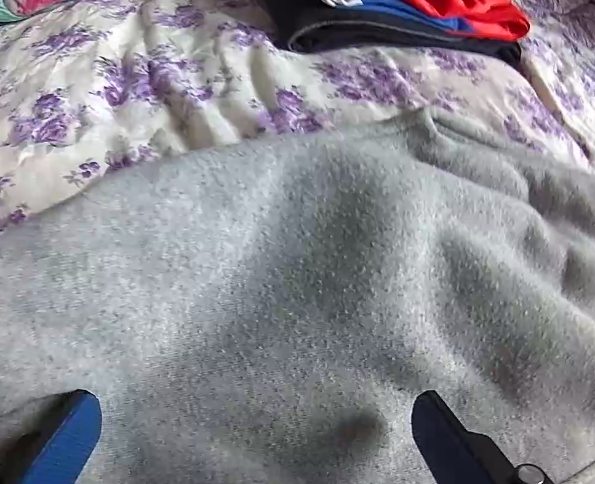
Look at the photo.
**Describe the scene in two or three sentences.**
A large grey piece of fabric lies rumpled across a bed with a white and purple flowered cover. Behind it are some folded items in dark, blue and red. Two gripper fingers reach in from the bottom of the view.

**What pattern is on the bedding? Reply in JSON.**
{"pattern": "floral"}

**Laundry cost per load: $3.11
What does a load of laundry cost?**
$3.11 per load

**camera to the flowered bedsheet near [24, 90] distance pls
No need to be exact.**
18cm.

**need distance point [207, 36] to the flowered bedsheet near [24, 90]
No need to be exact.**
14cm.

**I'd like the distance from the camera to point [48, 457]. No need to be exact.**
6cm.

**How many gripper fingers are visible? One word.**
Two

